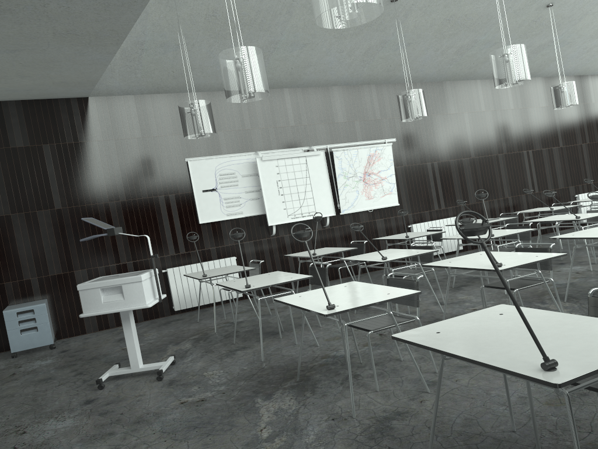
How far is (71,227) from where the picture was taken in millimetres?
7088

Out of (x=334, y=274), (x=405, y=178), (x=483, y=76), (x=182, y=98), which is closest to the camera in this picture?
(x=182, y=98)

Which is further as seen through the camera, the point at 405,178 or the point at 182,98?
the point at 405,178

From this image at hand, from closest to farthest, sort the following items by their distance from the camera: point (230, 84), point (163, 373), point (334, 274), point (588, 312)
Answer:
point (588, 312) < point (230, 84) < point (163, 373) < point (334, 274)

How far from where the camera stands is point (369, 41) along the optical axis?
7847 mm

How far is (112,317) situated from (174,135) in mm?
2777

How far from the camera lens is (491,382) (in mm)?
3370

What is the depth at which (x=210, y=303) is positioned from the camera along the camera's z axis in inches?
306

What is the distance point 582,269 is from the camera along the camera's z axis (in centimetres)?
651

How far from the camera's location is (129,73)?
7.02m

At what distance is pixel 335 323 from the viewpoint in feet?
18.4

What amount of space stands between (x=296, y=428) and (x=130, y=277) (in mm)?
2052

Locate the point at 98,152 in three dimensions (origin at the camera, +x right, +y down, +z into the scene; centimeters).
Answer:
(-282, -101, 728)

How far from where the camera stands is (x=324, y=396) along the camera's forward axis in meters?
3.57

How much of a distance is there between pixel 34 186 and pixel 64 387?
10.8ft

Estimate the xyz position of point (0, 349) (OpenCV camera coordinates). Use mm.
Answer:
(-3879, 1619, 6725)

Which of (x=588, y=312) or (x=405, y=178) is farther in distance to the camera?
(x=405, y=178)

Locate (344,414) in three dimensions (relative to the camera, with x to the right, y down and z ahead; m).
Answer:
(0.28, 1.18, 3.21)

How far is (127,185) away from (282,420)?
509 centimetres

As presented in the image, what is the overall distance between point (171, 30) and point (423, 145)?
16.6ft

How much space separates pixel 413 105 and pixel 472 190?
376 centimetres

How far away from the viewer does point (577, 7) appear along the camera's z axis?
854 centimetres
